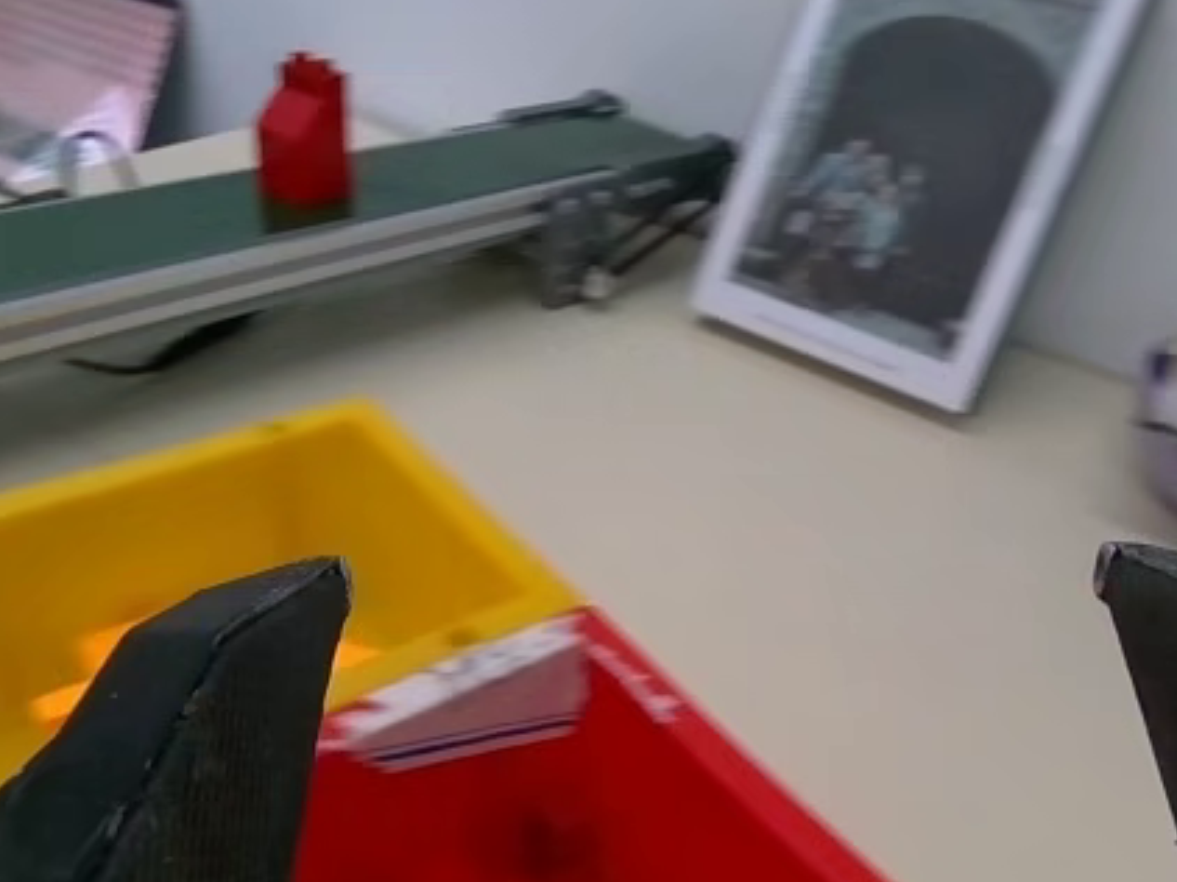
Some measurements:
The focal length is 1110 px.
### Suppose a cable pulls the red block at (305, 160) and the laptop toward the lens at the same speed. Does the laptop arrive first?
no

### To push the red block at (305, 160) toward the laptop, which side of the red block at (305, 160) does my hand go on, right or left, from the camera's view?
right

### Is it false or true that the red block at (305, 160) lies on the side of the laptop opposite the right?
false

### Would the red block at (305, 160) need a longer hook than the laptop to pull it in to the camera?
no

